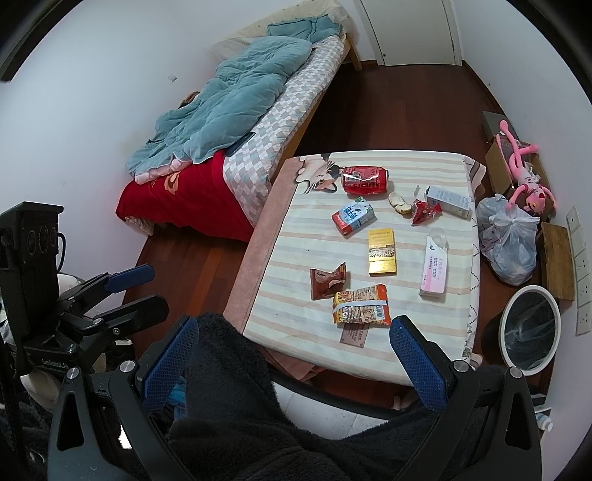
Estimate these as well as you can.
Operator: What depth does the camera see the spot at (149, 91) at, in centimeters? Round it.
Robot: Around 144 cm.
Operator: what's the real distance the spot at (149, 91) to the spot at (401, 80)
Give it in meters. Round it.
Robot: Somewhere around 2.31 m.
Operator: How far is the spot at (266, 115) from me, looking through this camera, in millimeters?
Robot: 878 mm.
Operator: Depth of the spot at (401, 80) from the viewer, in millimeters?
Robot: The depth is 1393 mm.
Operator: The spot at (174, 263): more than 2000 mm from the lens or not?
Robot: No
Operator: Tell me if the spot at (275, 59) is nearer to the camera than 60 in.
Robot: Yes
